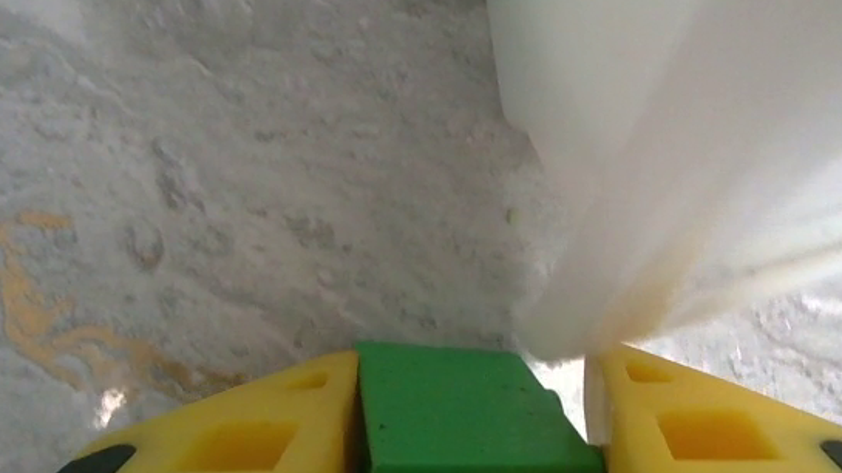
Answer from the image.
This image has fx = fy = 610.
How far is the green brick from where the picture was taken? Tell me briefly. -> It's about 2.9in away.
